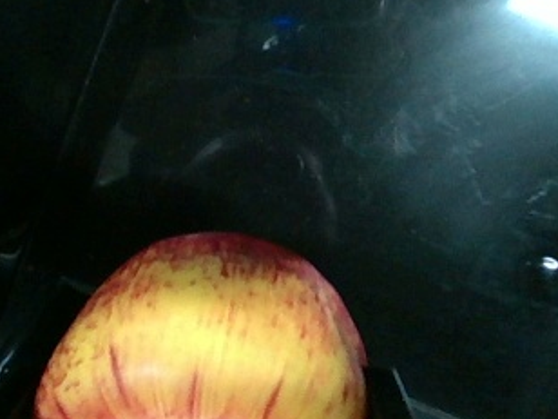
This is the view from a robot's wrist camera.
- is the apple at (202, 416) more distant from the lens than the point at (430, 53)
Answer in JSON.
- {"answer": false}
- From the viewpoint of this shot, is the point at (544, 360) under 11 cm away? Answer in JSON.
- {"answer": false}
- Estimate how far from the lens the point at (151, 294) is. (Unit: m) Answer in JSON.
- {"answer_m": 0.139}
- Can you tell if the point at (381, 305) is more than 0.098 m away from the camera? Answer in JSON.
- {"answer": true}
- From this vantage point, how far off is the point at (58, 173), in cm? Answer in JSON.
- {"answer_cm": 20.7}
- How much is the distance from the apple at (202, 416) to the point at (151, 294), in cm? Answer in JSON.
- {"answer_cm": 2.5}
